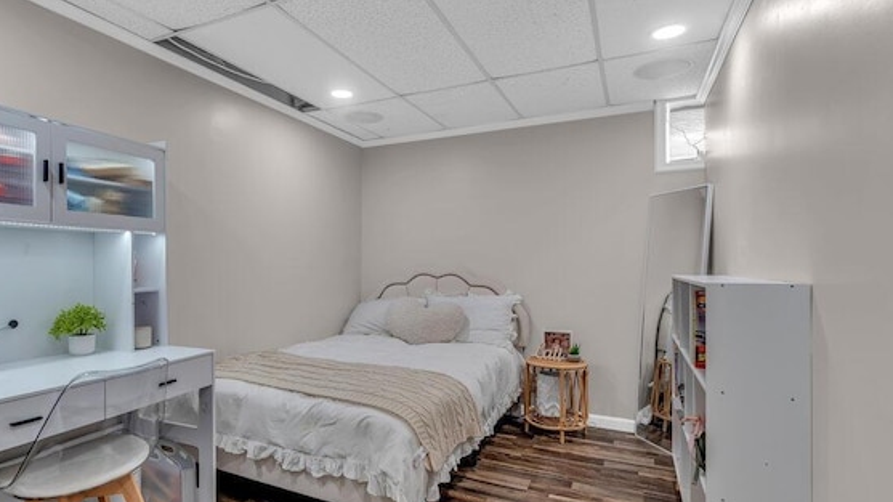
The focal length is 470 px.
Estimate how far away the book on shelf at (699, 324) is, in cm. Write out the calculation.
Opposite edges: (700, 289), (700, 369)
Actual size ≈ 33.6 cm
Size in pixels = 369 − 289 = 80 px
Distance = focal length × actual size ÷ size in pixels = 470 × 33.6 ÷ 80 = 197.4 cm
